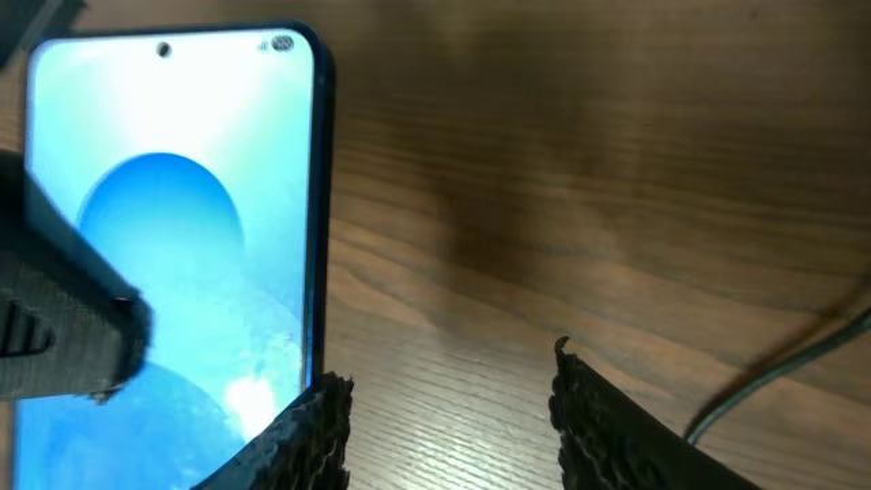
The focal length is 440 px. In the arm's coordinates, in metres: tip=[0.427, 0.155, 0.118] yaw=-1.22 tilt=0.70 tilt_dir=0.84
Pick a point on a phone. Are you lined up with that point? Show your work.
Phone: pixel (180, 136)
Where the gripper would land if lowered vertically: (528, 360)
Error right in the image ≈ -0.054 m
Error up in the image ≈ 0.060 m
Image right, in the arm's axes = (cos(yaw), sin(yaw)) = (cos(-1.22), sin(-1.22)) = (0.344, -0.939)
Image up, in the arm's axes = (-sin(yaw), cos(yaw)) = (0.939, 0.344)
Move = error right × image right + error up × image up = -0.054 × (0.344, -0.939) + 0.060 × (0.939, 0.344) = (0.038, 0.071) m
Goal = tip + move = (0.427, 0.155) + (0.038, 0.071) = (0.465, 0.226) m
Distance to move = √(0.038² + 0.071²) = 0.081 m
Lined up (within 0.02 m)? 0.081 ≥ 0.02, so no
